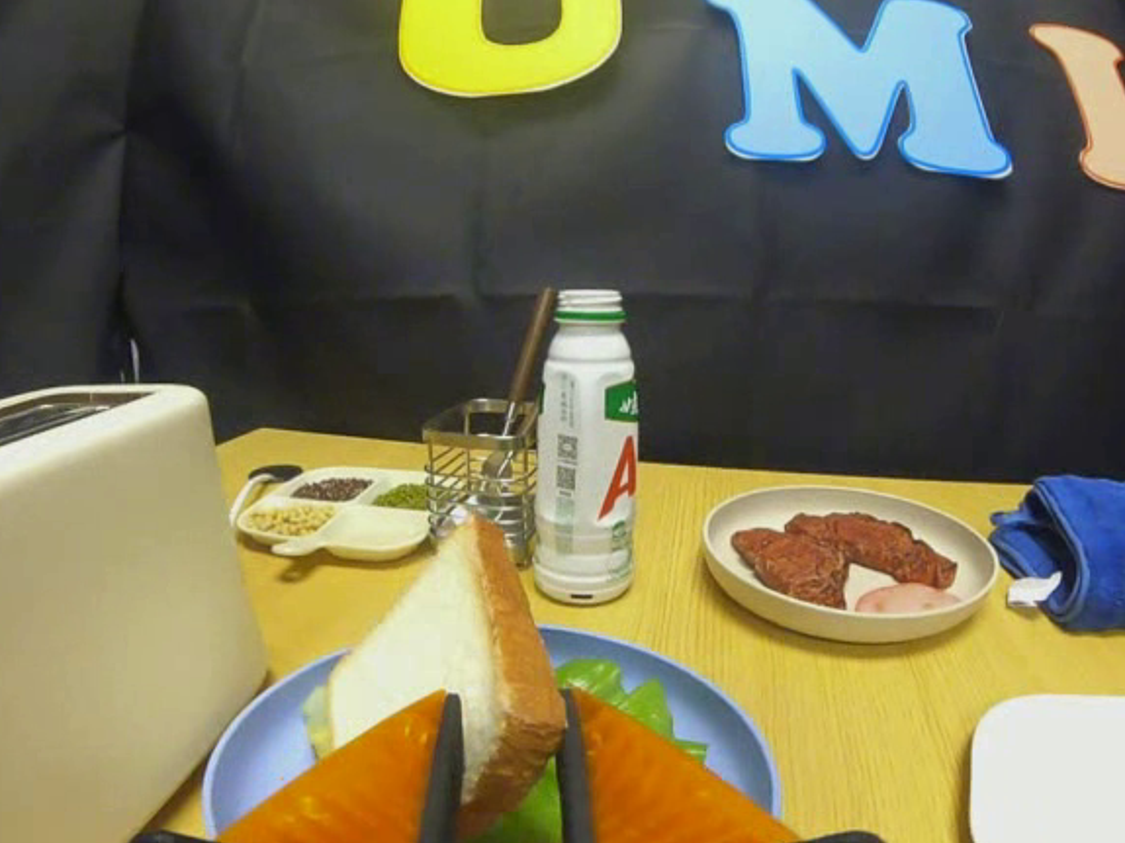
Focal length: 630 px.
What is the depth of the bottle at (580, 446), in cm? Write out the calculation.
Actual size ~ 5.5 cm
Endpoints: (538, 445), (636, 448)
Size in the image = sqrt((636 - 538)**2 + (448 - 445)**2) = 98 px
Distance = focal length * actual size / size in the image = 630 * 5.5 / 98 = 35.4 cm
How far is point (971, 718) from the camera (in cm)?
22.0
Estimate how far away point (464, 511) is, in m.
0.438
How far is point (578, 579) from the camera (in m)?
0.375
